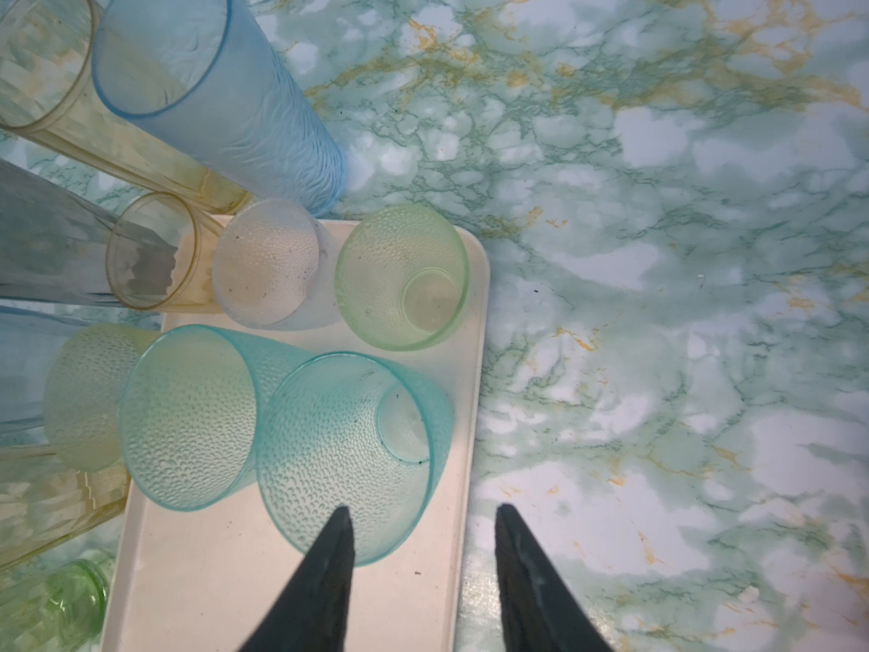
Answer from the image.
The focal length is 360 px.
Which direction, left or right, would a camera pan that heads toward the pale blue tumbler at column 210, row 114?
1) right
2) left
Answer: 2)
Hit the pale blue tumbler from its right side, as seen in the image: would it move toward the picture's middle?
1) yes
2) no
Answer: 2)
A hand reaching in from which edge of the photo is less likely to knock the tray at column 206, row 564, left or right?
1) left
2) right
Answer: 2)
